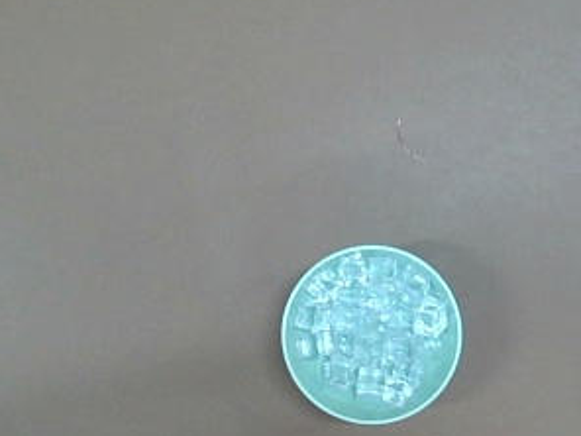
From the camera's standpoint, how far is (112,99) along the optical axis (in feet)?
2.106

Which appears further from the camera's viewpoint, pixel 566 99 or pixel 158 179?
pixel 158 179

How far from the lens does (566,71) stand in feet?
1.950

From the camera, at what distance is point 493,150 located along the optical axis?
0.601 m

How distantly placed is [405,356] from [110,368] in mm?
243

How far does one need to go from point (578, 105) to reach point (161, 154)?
0.335 metres

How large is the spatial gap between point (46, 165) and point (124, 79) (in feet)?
0.309

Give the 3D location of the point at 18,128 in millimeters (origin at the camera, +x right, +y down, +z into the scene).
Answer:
(-214, -69, 652)

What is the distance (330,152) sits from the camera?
618mm

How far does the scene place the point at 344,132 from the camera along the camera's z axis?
0.617m

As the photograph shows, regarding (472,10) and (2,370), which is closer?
(472,10)

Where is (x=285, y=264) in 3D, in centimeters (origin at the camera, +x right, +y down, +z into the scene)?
(-0.3, 3.8, 62.1)

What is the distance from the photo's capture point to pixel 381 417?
22.09 inches

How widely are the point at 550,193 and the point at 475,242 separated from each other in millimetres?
72

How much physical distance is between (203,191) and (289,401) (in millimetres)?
184

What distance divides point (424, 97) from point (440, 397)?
0.243 m

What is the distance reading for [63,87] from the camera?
0.647m

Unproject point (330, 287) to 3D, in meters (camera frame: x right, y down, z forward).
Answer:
(0.032, 0.054, 0.581)

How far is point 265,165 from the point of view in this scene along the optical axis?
2.049ft

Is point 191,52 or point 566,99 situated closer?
point 566,99

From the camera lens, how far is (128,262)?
0.638m
